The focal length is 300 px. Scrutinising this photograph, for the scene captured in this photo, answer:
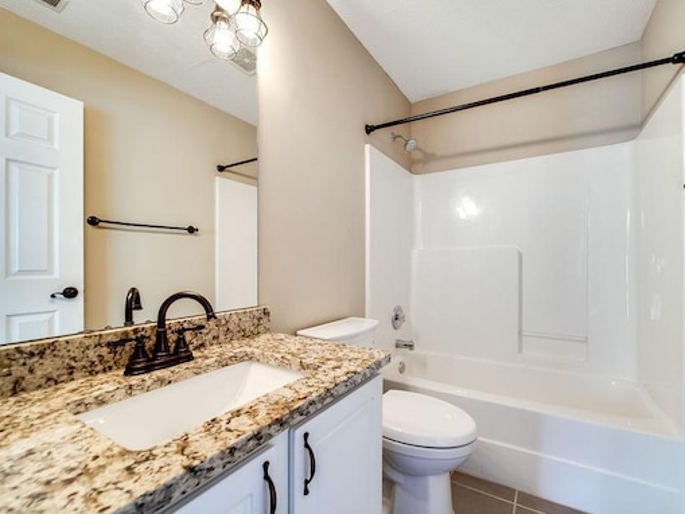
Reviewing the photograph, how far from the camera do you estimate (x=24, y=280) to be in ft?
2.57

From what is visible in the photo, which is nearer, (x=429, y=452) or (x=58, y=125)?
(x=58, y=125)

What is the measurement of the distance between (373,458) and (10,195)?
3.66ft

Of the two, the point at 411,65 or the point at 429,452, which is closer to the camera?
the point at 429,452

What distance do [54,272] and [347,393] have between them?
2.56 feet

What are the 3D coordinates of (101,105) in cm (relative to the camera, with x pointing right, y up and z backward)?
(-63, 40, -91)

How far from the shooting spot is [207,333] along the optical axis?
3.58 feet

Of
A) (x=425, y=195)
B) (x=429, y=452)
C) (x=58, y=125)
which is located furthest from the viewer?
(x=425, y=195)

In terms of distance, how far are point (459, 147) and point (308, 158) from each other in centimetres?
144

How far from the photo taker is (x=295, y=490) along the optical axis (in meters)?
0.65

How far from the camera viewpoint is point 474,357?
216cm

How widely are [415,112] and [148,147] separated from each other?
2204mm

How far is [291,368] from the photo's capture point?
0.93 meters

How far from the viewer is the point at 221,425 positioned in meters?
0.58

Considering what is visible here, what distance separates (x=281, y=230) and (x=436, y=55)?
1632 millimetres

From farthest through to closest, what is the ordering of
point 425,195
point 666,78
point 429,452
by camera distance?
point 425,195 > point 666,78 > point 429,452

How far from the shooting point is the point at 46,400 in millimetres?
712

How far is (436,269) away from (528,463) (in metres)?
1.38

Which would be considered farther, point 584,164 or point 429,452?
point 584,164

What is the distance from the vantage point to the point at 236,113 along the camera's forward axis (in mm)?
1257

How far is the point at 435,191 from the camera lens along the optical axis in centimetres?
247

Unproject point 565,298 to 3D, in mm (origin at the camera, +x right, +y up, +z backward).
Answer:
(1531, -281, -1899)

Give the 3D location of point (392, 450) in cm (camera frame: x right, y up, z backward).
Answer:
(21, -79, -119)
